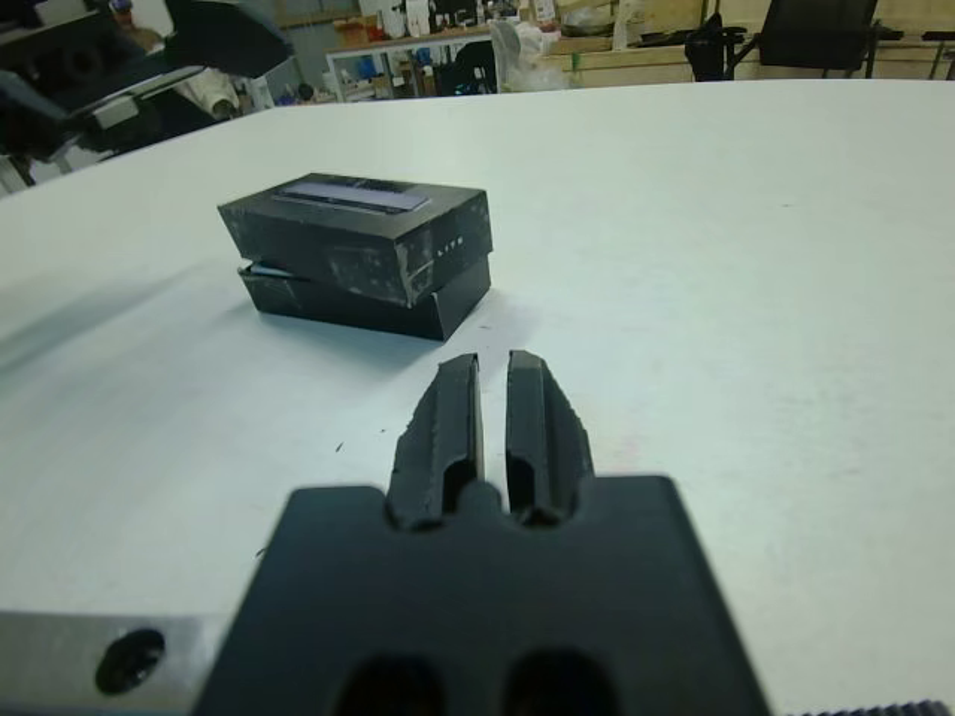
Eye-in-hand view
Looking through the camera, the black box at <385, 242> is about 15.3 cm away.
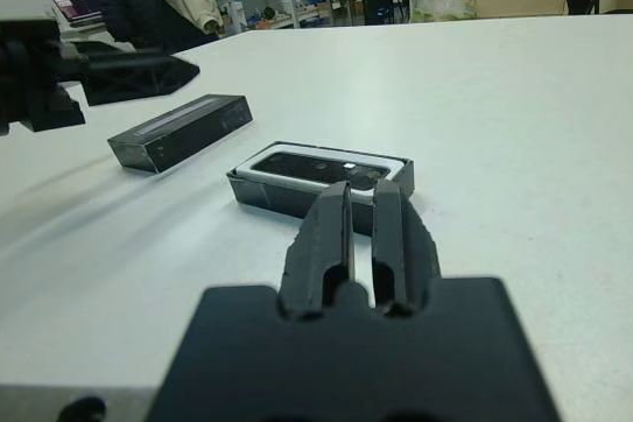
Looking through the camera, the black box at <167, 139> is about 28.6 cm away.
